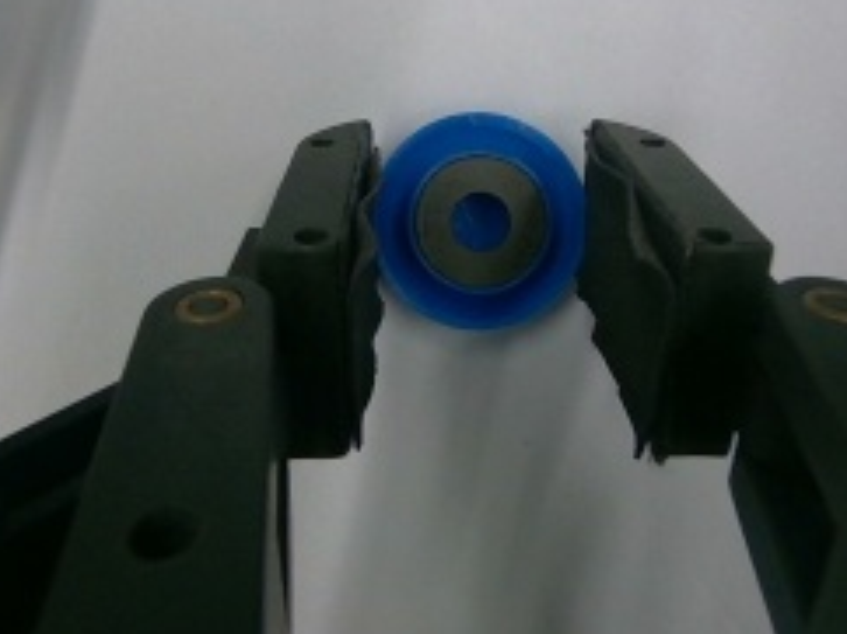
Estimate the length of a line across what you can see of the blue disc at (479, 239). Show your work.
True size: about 2.7 cm
Opposite edges: (479, 113), (479, 327)
Size in the image = 327 - 113 = 214 px
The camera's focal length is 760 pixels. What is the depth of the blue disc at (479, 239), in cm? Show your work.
Distance from the camera = focal length * true size / size in the image = 760 * 2.7 / 214 = 9.6 cm
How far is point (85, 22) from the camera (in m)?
0.111
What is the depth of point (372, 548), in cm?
10.8
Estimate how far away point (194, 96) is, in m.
0.111
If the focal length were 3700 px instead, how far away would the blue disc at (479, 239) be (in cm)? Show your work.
Distance from the camera = focal length * true size / size in the image = 3700 * 2.7 / 214 = 46.7 cm
